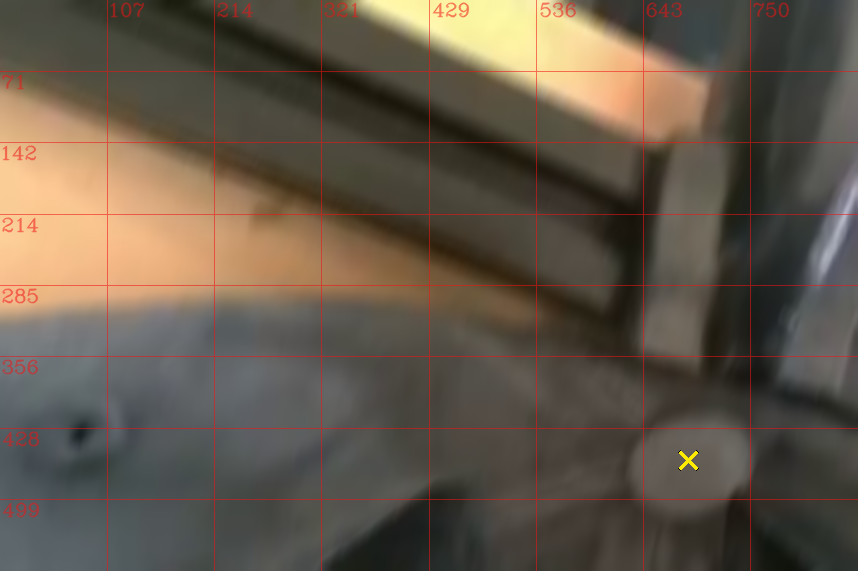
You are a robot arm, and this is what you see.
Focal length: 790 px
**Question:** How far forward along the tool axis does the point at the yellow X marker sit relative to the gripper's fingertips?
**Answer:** Around 1 cm to go.

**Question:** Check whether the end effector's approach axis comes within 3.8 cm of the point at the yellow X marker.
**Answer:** Yes.

